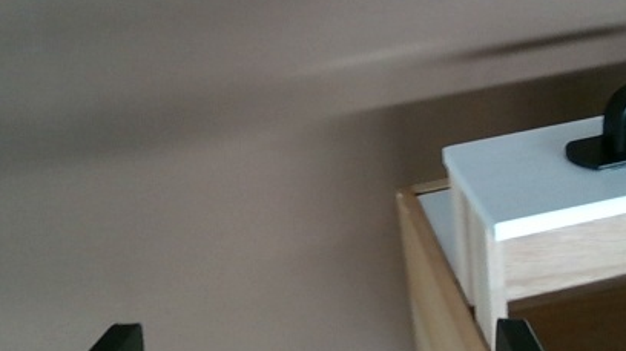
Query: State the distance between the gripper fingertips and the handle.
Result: The distance separating the handle from the fingertips is 7.4 inches.
